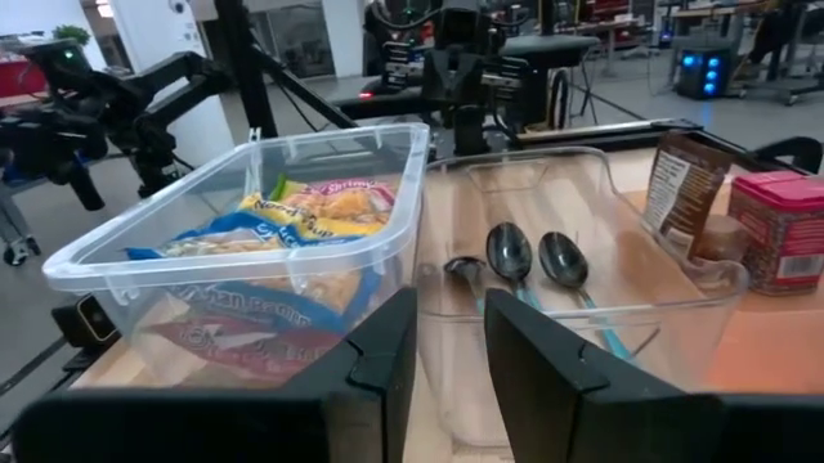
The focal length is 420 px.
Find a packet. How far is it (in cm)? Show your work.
Position in the image: (690, 166)
Edges: (661, 234), (699, 143)
Size in pixels = √((699 − 661)² + (234 − 143)²) = 99 px
True size ≈ 7.9 cm
Depth = focal length × true size ÷ size in pixels = 420 × 7.9 ÷ 99 = 33.5 cm
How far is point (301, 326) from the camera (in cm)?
22.1
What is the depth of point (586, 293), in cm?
36.8
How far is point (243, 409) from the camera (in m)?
0.035
